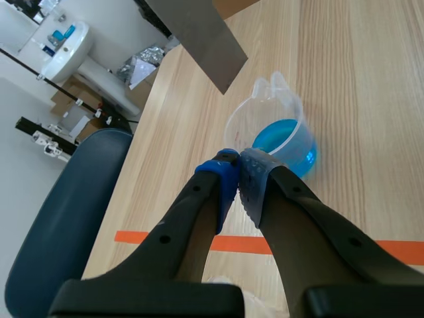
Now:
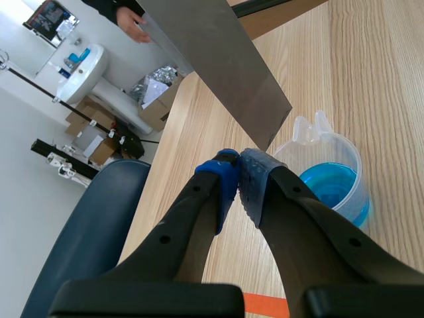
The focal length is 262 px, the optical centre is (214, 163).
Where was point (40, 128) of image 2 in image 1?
[25, 107]
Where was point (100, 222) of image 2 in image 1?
[85, 187]
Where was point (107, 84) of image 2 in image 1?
[93, 63]
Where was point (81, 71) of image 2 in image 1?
[66, 49]
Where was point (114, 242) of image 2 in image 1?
[99, 206]
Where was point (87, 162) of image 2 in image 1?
[73, 142]
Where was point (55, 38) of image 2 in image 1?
[38, 14]
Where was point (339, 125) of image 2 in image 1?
[300, 90]
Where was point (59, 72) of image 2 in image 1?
[43, 50]
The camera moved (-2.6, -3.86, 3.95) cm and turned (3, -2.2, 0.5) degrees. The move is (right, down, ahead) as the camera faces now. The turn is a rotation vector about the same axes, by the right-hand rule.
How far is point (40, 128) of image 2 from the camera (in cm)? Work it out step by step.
Match in image 1: (25, 107)
Lens distortion: small
Corrected for the turn = (25, 107) rotated by (-3, 2.2, -0.5) degrees = (41, 124)
Disparity in y = 124 - 128 = -4 px, too small to triangulate
Depth ≈ 202.0 cm
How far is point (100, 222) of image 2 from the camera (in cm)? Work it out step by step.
Match in image 1: (85, 187)
Lens distortion: small
Corrected for the turn = (85, 187) rotated by (-3, 2.2, -0.5) degrees = (97, 201)
Disparity in y = 201 - 222 = -21 px
Pixels from centre = 201 - 163 = 38 px
Depth = (focal length * move down - pixels from centre * move ahead) / disparity = (262 * (-3.86) - 38 * 3.95) / (-21) = (-1011.32 - 150.1) / (-21) = -1161.42 / (-21) = 55.3 cm
